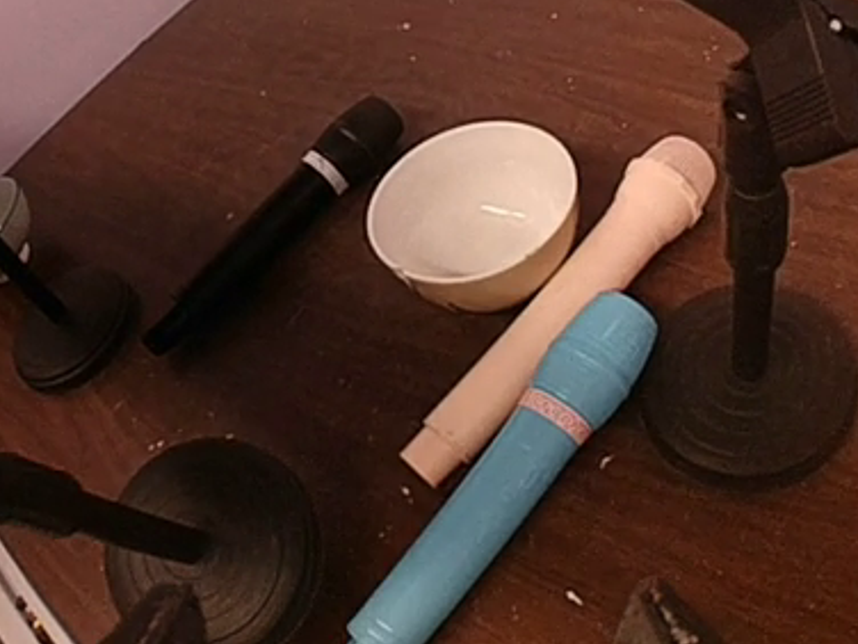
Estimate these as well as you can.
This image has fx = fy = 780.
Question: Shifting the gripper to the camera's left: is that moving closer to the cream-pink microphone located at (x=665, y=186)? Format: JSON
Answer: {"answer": "no"}

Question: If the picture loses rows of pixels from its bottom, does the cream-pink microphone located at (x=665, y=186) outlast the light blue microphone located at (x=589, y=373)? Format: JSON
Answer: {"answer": "yes"}

